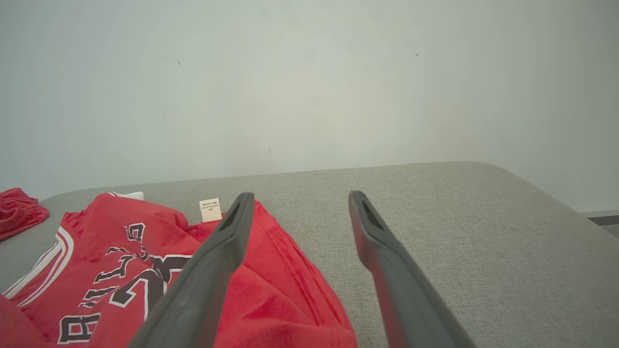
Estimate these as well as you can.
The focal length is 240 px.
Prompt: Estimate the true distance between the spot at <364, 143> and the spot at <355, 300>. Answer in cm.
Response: 48.3 cm.

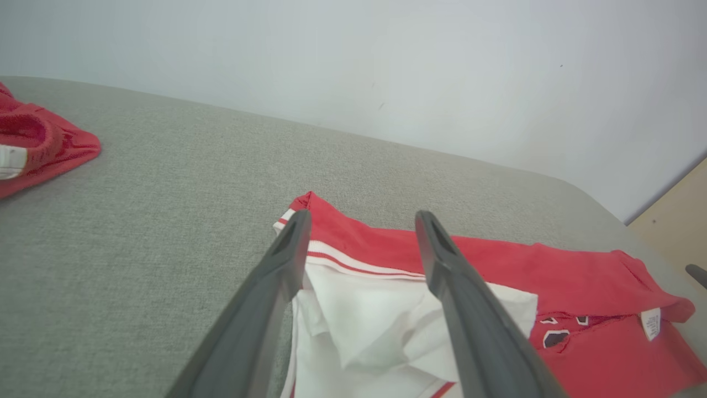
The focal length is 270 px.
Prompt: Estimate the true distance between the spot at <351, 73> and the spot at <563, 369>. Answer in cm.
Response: 52.6 cm.

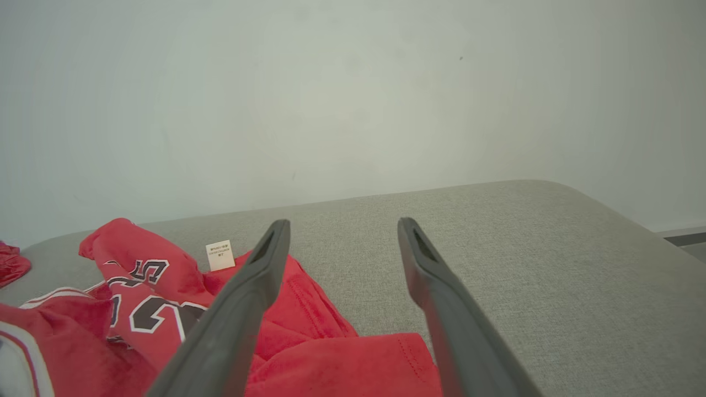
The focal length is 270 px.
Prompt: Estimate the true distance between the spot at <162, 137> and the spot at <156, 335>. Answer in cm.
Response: 57.8 cm.

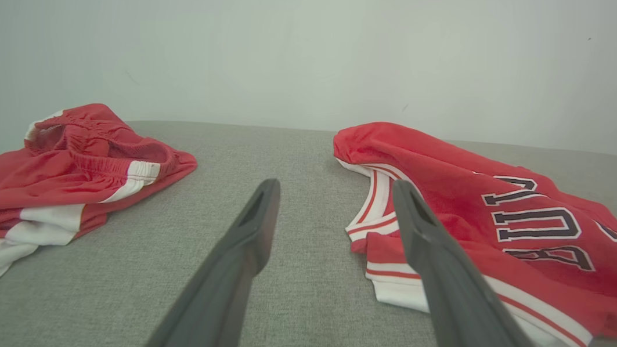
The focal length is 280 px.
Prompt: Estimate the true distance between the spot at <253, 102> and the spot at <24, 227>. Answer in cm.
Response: 45.3 cm.

